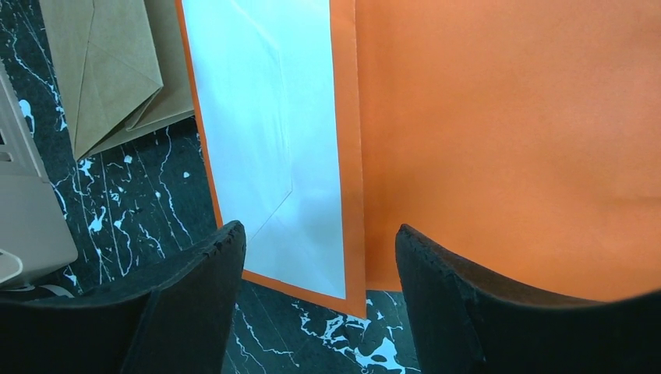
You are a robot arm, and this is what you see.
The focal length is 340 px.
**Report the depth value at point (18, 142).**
25.3 cm

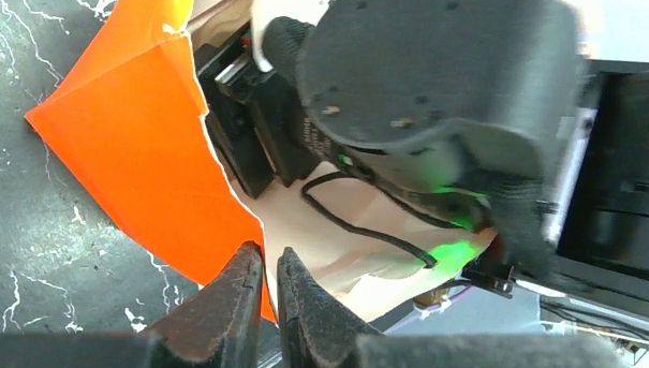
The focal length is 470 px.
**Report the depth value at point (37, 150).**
31.0 cm

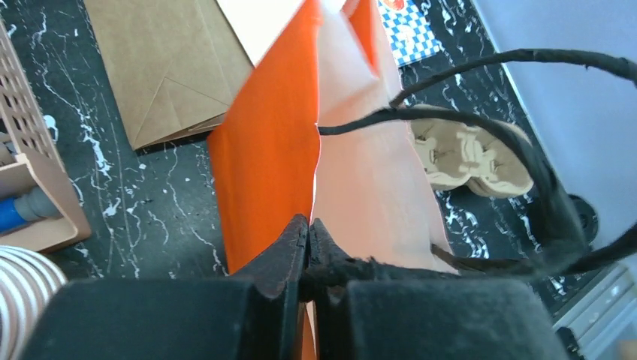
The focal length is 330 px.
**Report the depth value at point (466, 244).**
48.3 cm

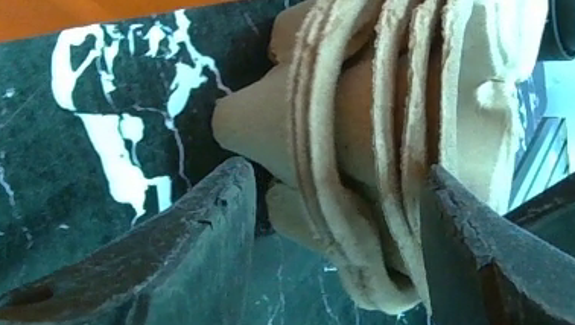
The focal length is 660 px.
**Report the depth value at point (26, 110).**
15.0 cm

